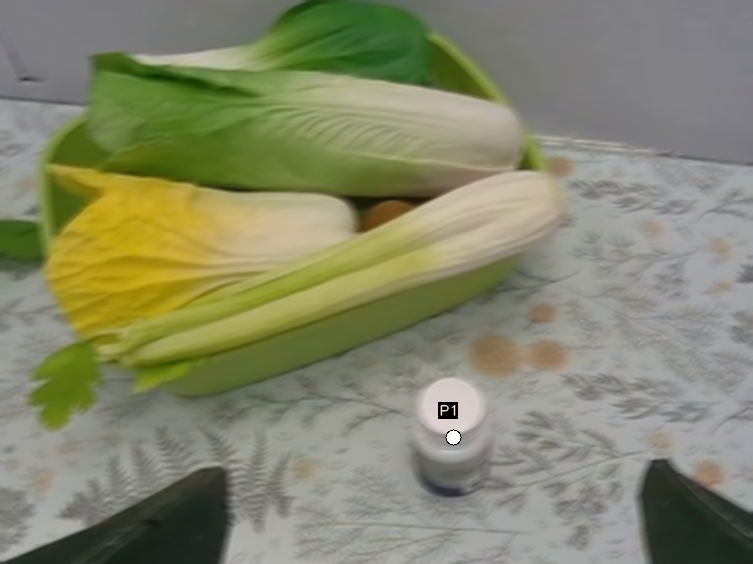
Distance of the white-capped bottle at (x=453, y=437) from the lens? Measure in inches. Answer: 16.9
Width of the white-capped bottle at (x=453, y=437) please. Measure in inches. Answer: 1.9
